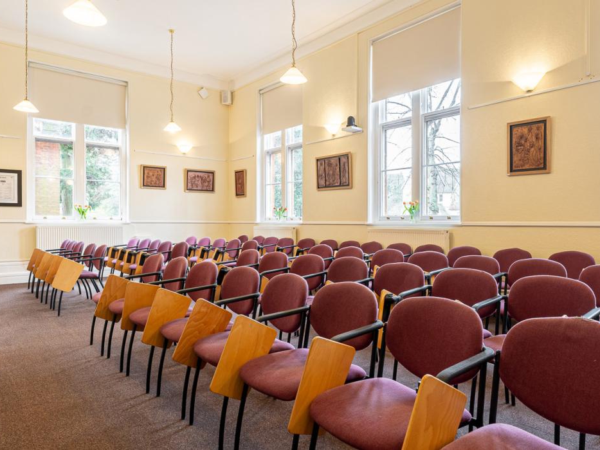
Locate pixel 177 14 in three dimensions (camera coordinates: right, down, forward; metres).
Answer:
(-1.96, -3.43, 7.28)

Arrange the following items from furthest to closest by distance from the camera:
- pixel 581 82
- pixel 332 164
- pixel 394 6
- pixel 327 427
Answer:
pixel 332 164
pixel 394 6
pixel 581 82
pixel 327 427

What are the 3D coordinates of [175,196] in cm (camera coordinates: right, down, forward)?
(-272, -64, 994)

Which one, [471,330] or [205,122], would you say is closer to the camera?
[471,330]

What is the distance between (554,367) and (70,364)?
11.4 ft

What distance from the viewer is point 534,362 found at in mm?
1494

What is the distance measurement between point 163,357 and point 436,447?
6.17ft

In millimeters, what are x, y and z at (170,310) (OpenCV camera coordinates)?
(-849, 572, 2980)

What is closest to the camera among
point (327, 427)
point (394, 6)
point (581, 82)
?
point (327, 427)

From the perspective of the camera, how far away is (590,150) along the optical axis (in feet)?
13.9

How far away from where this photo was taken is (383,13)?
6.59 m

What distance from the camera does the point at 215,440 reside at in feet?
7.55

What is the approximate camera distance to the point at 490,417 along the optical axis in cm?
170

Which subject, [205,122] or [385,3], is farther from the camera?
[205,122]

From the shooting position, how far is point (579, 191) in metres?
4.35

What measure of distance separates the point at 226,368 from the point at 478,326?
1.19 meters

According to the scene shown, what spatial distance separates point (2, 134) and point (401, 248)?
7214 millimetres

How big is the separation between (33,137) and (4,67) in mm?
1230

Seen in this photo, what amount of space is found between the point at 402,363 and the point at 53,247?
26.7 feet

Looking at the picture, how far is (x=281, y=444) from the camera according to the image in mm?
2211

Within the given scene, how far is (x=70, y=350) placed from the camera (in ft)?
13.0

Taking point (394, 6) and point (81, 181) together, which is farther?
point (81, 181)

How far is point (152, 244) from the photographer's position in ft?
26.2
